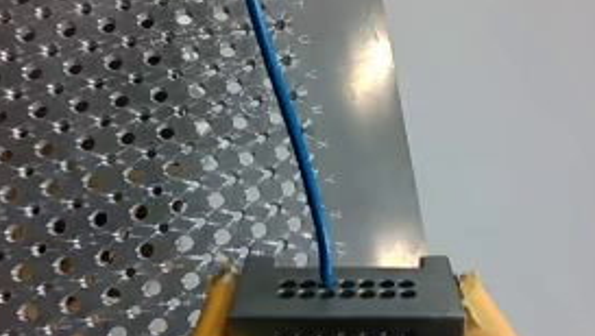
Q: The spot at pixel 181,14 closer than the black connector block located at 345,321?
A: No
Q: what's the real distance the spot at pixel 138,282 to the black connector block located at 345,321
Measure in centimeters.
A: Approximately 25.3 centimeters
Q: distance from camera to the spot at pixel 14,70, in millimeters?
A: Approximately 348 millimeters
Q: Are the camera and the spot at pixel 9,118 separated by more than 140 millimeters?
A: Yes
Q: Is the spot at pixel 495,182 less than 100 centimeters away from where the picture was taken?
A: Yes
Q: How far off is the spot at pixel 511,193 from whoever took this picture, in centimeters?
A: Approximately 41.2 centimeters
